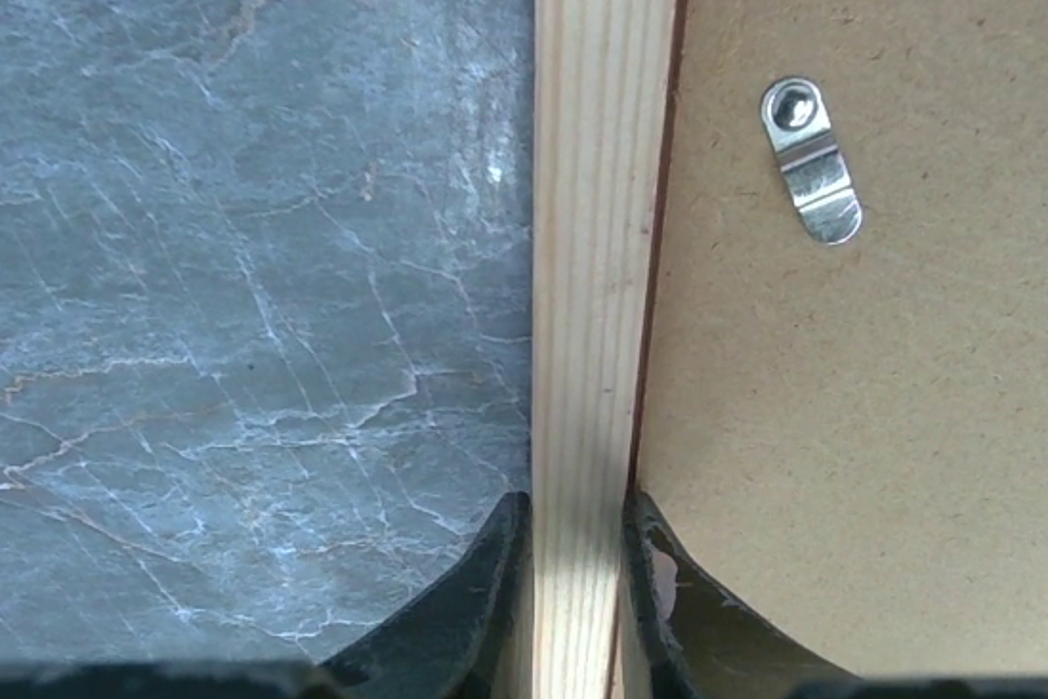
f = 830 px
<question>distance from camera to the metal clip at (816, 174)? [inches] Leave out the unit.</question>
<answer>4.7</answer>
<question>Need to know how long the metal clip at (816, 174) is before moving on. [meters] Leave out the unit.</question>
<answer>0.026</answer>
